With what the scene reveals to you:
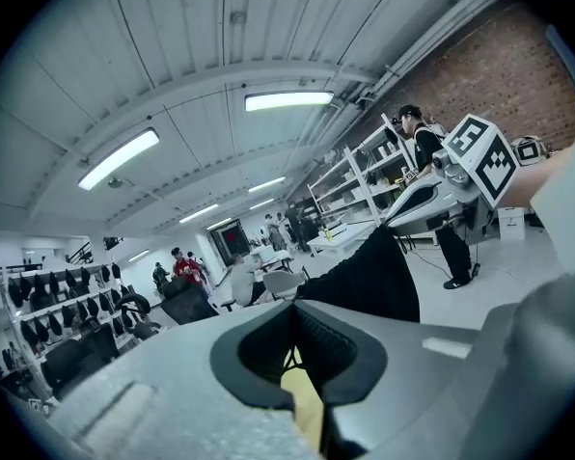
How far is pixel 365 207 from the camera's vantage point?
9.948ft

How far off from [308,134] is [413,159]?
2.25m

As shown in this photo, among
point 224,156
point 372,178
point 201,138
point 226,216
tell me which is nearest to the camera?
point 201,138

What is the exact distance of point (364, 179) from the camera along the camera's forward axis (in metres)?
2.43

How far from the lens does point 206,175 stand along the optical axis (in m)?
2.67

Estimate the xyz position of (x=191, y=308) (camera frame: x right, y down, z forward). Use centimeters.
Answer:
(-108.2, 88.2, 136.5)

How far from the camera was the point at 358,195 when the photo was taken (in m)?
2.73

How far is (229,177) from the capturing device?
138.18 inches

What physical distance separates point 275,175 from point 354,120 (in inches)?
106.13

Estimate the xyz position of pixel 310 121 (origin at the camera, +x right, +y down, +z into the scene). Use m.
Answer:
(0.448, -2.198, 2.508)

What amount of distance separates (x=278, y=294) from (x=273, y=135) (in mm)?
2865

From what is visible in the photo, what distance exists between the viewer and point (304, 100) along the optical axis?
1486 millimetres

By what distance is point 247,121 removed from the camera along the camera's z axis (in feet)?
6.48

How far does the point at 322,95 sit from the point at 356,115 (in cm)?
138.8

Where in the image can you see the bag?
(365,276)

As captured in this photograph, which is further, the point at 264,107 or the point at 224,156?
the point at 224,156

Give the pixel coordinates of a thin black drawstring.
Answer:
[289,360]

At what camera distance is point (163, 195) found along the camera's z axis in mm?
2426

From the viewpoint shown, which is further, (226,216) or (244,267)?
(226,216)
